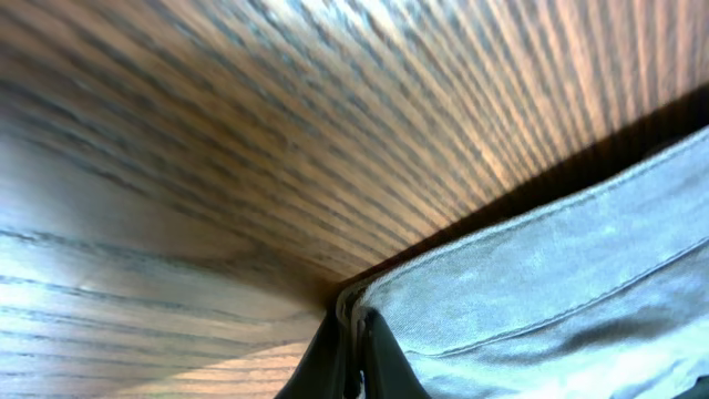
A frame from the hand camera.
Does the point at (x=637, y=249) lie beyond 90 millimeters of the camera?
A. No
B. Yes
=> B
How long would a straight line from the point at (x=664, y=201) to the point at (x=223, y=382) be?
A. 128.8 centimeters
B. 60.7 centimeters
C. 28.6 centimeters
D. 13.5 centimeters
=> D
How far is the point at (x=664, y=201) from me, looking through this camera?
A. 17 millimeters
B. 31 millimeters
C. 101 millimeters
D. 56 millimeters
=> C
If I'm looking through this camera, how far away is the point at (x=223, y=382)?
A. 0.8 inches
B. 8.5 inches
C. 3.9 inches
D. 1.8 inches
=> C
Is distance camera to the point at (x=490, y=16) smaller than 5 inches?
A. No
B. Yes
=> B
